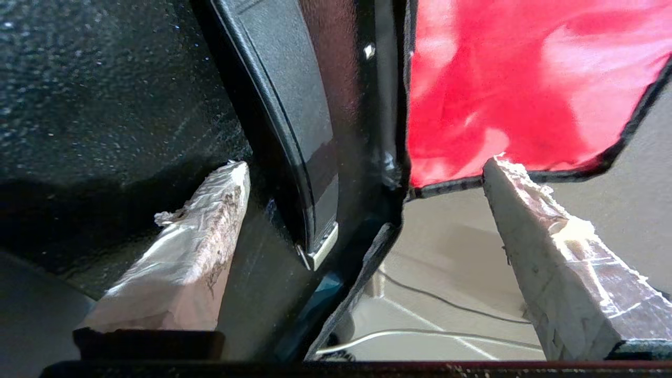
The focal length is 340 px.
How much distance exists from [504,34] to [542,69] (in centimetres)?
4.2

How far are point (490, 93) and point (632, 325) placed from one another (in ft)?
0.65

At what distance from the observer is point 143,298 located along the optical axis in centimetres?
6.8

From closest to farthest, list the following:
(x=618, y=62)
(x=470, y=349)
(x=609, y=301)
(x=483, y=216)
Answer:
(x=609, y=301) → (x=618, y=62) → (x=483, y=216) → (x=470, y=349)

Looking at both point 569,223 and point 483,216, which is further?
point 483,216

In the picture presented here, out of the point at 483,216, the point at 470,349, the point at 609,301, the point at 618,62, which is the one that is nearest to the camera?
the point at 609,301

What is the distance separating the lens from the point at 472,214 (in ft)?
1.44

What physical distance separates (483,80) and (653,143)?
162 millimetres

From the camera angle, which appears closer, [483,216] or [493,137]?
[493,137]

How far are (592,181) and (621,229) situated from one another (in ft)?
0.20

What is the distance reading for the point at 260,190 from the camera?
0.15m

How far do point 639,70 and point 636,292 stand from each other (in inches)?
9.23

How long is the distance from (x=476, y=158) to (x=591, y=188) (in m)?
0.14

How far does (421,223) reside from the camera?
51.4 cm

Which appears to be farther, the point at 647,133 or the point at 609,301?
the point at 647,133

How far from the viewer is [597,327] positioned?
0.07 m

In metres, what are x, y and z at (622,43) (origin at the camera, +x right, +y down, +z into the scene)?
(0.181, -0.093, 0.213)

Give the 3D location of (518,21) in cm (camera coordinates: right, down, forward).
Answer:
(10.5, -9.8, 19.6)

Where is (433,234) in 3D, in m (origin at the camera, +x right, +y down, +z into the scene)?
(0.145, 0.067, 0.514)

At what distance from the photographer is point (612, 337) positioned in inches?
2.49

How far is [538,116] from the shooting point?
0.816ft

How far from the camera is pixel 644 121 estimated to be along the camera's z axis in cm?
25.8

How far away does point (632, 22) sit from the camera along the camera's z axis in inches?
8.06
